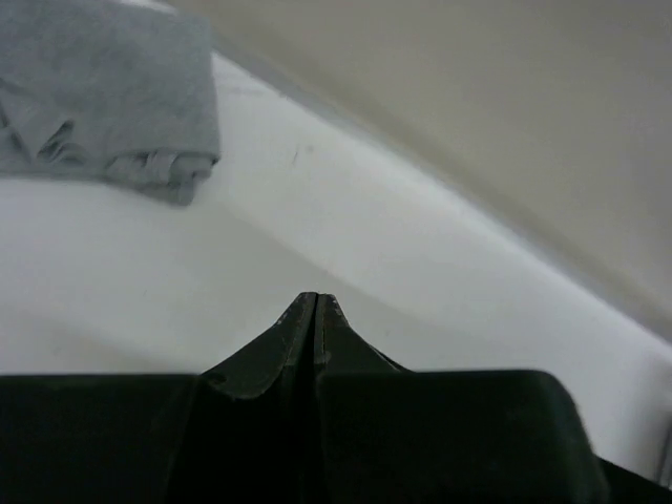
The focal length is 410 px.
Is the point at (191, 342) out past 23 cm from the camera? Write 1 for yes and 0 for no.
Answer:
1
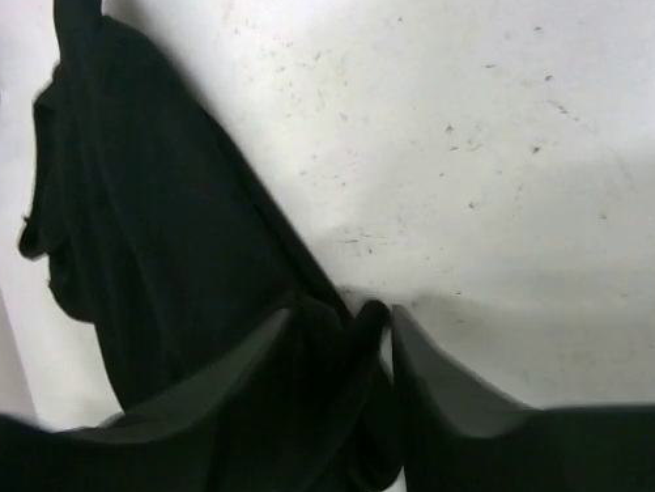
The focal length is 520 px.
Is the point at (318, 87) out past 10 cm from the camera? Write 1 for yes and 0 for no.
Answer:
1
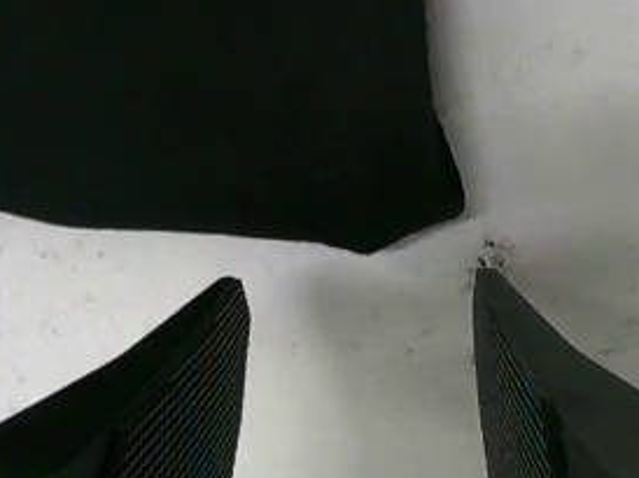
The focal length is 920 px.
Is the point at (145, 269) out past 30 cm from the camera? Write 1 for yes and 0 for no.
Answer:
0
